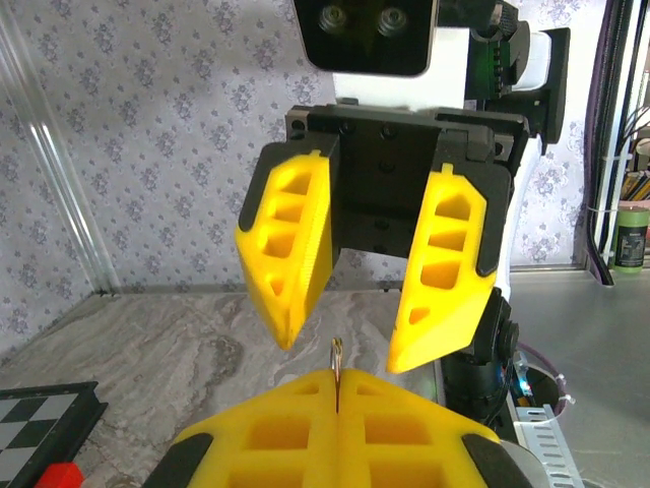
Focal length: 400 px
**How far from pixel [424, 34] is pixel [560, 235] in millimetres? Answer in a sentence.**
The estimated distance from pixel [424, 34] to pixel [560, 235] is 715 millimeters.

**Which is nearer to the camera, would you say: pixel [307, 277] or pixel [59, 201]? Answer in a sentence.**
Between pixel [307, 277] and pixel [59, 201], the lens is nearest to pixel [307, 277].

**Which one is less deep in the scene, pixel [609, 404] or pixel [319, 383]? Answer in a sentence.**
In the comparison between pixel [609, 404] and pixel [319, 383], the closer to the camera is pixel [319, 383].

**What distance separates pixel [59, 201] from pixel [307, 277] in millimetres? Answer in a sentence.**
In the real scene, pixel [59, 201] and pixel [307, 277] are separated by 898 millimeters, point to point.

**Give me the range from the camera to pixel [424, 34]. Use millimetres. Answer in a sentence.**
The camera sees pixel [424, 34] at a depth of 120 millimeters.

